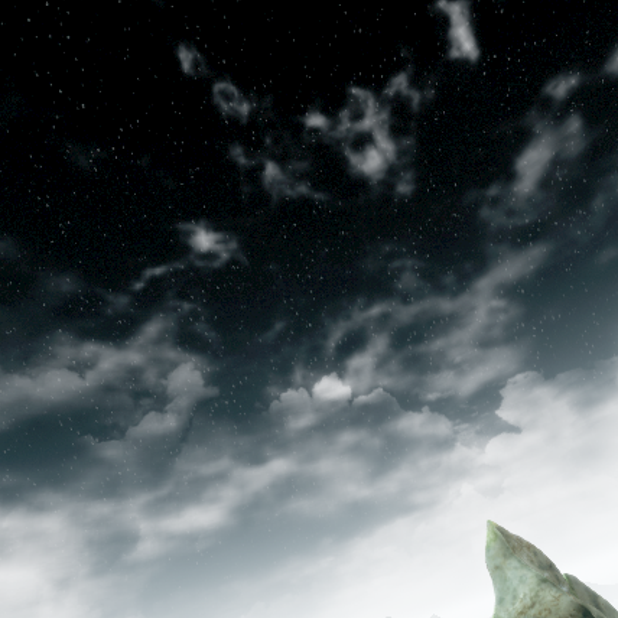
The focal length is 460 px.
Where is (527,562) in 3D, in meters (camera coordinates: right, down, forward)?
(18.36, 22.51, 35.71)

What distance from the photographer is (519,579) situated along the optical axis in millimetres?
33898

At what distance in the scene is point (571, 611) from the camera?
30396 mm

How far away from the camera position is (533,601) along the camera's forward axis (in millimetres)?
32029

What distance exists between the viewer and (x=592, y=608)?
34.2 metres

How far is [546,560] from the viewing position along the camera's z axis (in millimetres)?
36796

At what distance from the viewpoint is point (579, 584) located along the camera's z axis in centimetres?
4118

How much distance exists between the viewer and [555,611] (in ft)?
101

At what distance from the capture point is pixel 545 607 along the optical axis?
103ft

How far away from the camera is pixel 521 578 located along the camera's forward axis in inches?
1332

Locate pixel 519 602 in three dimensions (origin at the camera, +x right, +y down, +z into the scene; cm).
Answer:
(1615, 2367, 3269)
